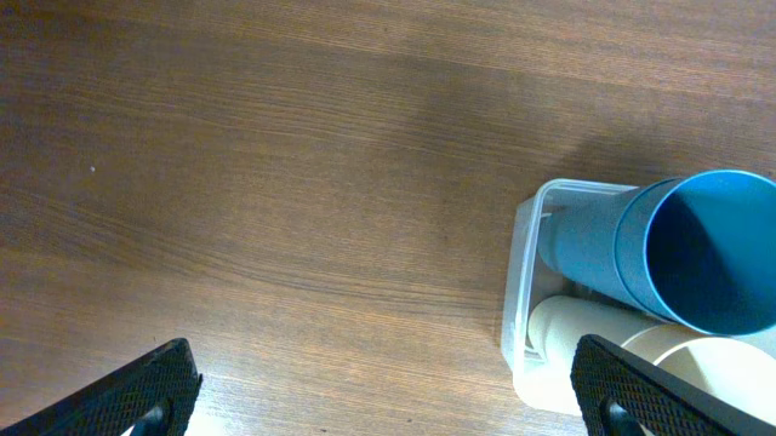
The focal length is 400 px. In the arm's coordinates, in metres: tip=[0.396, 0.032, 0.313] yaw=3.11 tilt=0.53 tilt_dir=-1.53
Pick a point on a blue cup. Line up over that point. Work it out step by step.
Blue cup: pixel (667, 244)
Going straight down, the gripper lands at: (401, 273)
Error right in the picture ~ 0.205 m
Error up in the picture ~ 0.031 m
Picture right, in the arm's axes = (cos(yaw), sin(yaw)) = (cos(3.11), sin(3.11)) = (-1.000, 0.032)
Picture up, in the arm's axes = (-sin(yaw), cos(yaw)) = (-0.032, -1.000)
Move = error right * picture right + error up * picture up = 0.205 * (-1.000, 0.032) + 0.031 * (-0.032, -1.000) = (-0.206, -0.024) m
Target = tip + move = (0.396, 0.032) + (-0.206, -0.024) = (0.190, 0.008) m
Length of the move = sqrt((-0.206)**2 + (-0.024)**2) = 0.207 m
Already lined up (within 0.02 m)? 0.207 >= 0.02, so no
